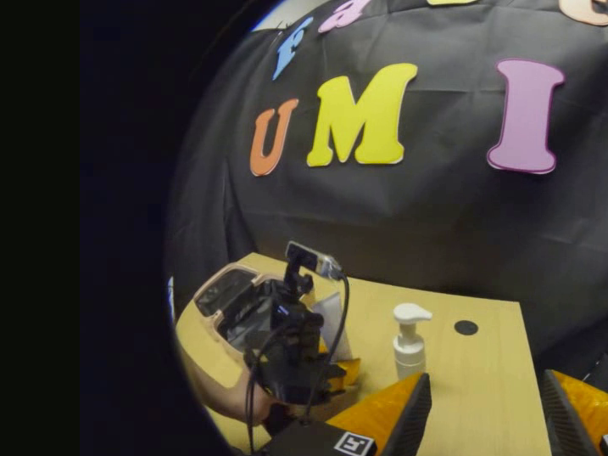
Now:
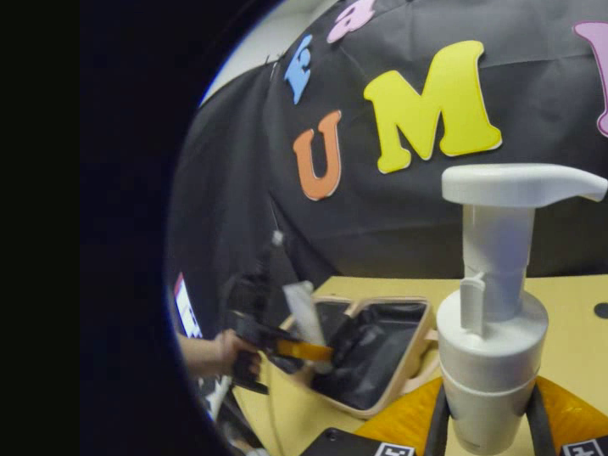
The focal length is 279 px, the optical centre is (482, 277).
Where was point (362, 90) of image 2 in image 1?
[318, 87]
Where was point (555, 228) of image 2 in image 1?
[429, 246]
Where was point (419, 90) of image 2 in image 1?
[356, 99]
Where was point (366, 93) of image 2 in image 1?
[319, 91]
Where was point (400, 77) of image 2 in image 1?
[347, 84]
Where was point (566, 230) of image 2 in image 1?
[438, 250]
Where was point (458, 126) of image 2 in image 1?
[373, 138]
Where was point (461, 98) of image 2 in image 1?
[383, 114]
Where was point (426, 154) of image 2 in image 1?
[343, 157]
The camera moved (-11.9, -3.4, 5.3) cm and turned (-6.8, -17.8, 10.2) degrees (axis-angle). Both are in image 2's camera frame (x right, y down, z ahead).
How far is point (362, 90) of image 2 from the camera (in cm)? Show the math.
In image 1: (318, 87)
Lens distortion: too large to triangulate
Depth by eye ≈ 55.5 cm
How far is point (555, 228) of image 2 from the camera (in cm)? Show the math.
In image 1: (429, 246)
Lens distortion: too large to triangulate
Depth by eye ≈ 67.4 cm
